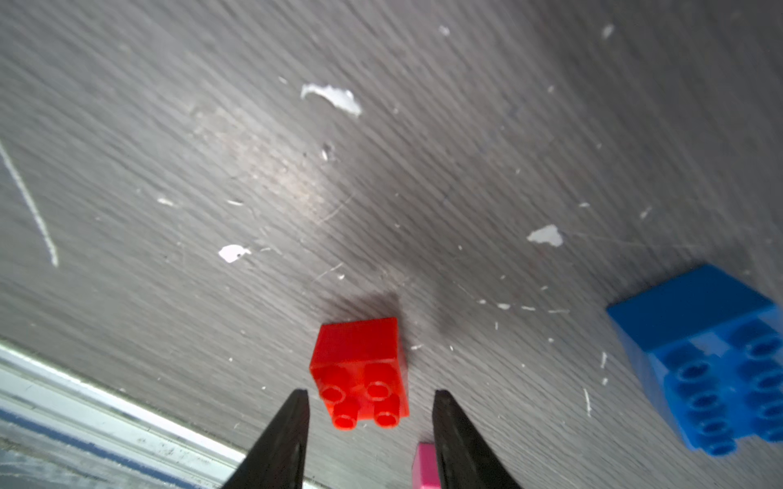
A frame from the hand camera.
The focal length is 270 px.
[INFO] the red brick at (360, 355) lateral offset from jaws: Left by 0.8 cm
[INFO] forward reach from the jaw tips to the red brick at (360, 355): 0.7 cm
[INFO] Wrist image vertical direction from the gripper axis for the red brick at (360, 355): Up
